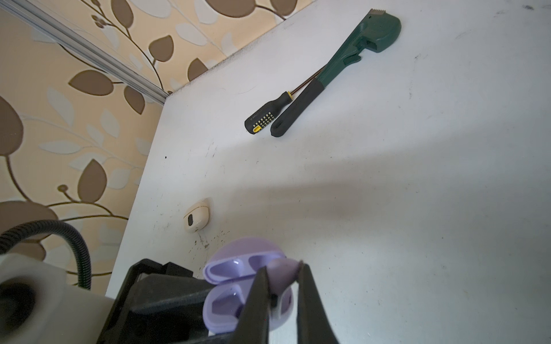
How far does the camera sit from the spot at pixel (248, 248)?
11.3 centimetres, roughly.
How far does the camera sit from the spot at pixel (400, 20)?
27.2 centimetres, roughly.
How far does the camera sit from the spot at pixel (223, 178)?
36.6 centimetres, roughly.
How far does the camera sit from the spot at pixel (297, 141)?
29.9 centimetres, roughly.
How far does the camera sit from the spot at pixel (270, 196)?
29.2 centimetres, roughly.
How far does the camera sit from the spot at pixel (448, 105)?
20.6 centimetres, roughly.
